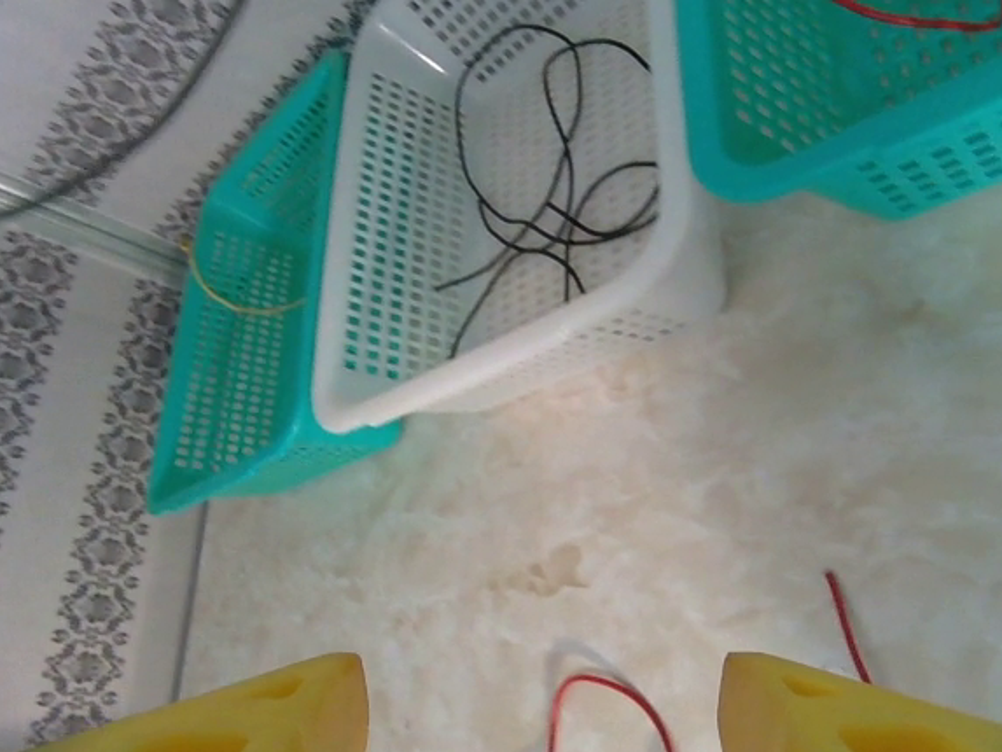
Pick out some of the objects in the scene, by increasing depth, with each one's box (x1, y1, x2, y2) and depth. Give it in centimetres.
1. black wire: [435, 24, 659, 357]; 45.3 cm
2. white plastic basket: [313, 0, 726, 432]; 48.7 cm
3. teal plastic basket: [149, 52, 400, 512]; 64.7 cm

